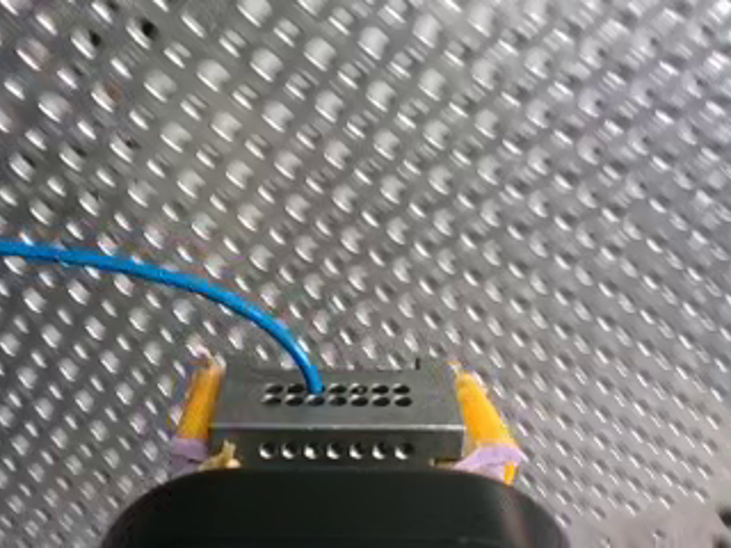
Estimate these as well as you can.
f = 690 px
the surface at (x=124, y=457) depth (from camera) ... 32.9 centimetres
the surface at (x=10, y=423) depth (from camera) ... 31.2 centimetres
the surface at (x=729, y=26) depth (from camera) ... 25.7 centimetres
the surface at (x=193, y=240) depth (from camera) ... 27.5 centimetres
the surface at (x=510, y=71) depth (from camera) ... 25.6 centimetres
the surface at (x=581, y=380) depth (from camera) ... 33.3 centimetres
